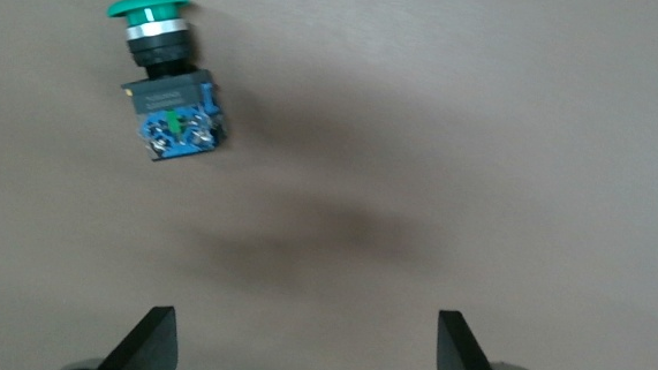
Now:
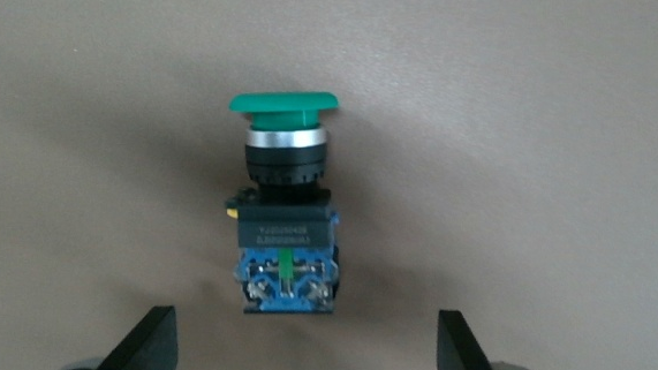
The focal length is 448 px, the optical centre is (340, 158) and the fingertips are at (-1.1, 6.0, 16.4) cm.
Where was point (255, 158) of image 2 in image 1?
[134, 48]
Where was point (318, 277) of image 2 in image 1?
[197, 127]
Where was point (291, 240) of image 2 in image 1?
[170, 102]
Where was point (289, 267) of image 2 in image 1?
[176, 124]
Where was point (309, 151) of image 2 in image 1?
[171, 36]
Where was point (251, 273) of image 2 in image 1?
[151, 133]
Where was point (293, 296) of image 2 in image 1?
[183, 144]
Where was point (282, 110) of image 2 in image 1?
[143, 6]
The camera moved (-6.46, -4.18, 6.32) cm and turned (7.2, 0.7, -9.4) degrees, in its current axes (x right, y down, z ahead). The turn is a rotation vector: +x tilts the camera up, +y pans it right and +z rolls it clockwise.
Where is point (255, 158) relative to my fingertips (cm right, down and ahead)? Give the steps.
Match in image 1: (134, 48)
Lens distortion: small
Corrected for the turn = (134, 48) rotated by (-7.2, -0.7, 9.4) degrees = (149, 74)
Disparity in x = 149 - 255 = -106 px
Pixels from centre = 149 - 340 = -191 px
Depth = (focal length * move right - pixels from centre * move ahead) / disparity = (448 * (-6.46) - (-191) * 6.32) / (-106) = (-2894.08 - (-1207.12)) / (-106) = -1686.96 / (-106) = 15.9 cm
Right of the camera = (x - centre x) * depth / focal length = (255 - 340) * 15.9 / 448 = -3.0 cm
Down from the camera = (y - centre y) * depth / focal length = (158 - 158) * 15.9 / 448 = 0.0 cm
From the fingertips = (right, down, depth) - fingertips = (-3.0, 0.0, 15.9) - (-1.1, 6.0, 16.4) = (-1.9, -6.0, -0.5) cm
Would the fingertips close on that exact spot? no
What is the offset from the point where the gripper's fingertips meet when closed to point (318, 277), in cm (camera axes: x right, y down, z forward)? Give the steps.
Match in image 1: (197, 127)
Lens distortion: small
Corrected for the turn = (197, 127) rotated by (-7.2, -0.7, 9.4) degrees = (194, 160)
Disparity in x = 194 - 318 = -124 px
Pixels from centre = 194 - 340 = -146 px
Depth = (focal length * move right - pixels from centre * move ahead) / disparity = (448 * (-6.46) - (-146) * 6.32) / (-124) = (-2894.08 - (-922.72)) / (-124) = -1971.36 / (-124) = 15.9 cm
Right of the camera = (x - centre x) * depth / focal length = (318 - 340) * 15.9 / 448 = -0.8 cm
Down from the camera = (y - centre y) * depth / focal length = (277 - 158) * 15.9 / 448 = 4.2 cm
From the fingertips = (right, down, depth) - fingertips = (-0.8, 4.2, 15.9) - (-1.1, 6.0, 16.4) = (0.3, -1.8, -0.5) cm
Would the fingertips close on that exact spot? maybe
